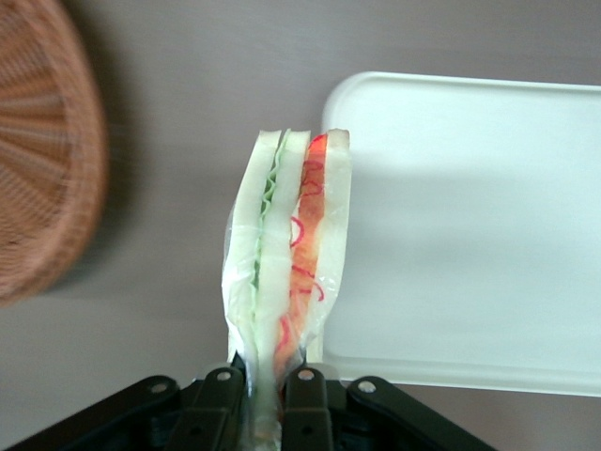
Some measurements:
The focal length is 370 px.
In this image, which is closer: the surface at (241, 167) or the sandwich located at (286, 259)? Should be the sandwich located at (286, 259).
The surface at (523, 317) and the sandwich located at (286, 259): distance? A rough figure will do. They're about 274 mm apart.
What's the camera depth reading for the surface at (202, 344)? A rough figure will do. 344 mm or so.
From the surface at (547, 225), how far is the surface at (329, 182)? A rough figure will do. It comes to 227 mm.
Give the depth of the surface at (260, 106) relative to the camera. A rough figure will do. Roughly 275 mm.
Tell me how far into the scene the surface at (216, 99) sits, measured from the camera. A rough figure will do. Looks like 274 mm.
Which has the lower depth value, the surface at (523, 317) or the surface at (329, 182)? That's the surface at (329, 182).
Distance from the surface at (241, 167) to the surface at (260, 106)? A rough figure will do. The distance is about 49 mm.
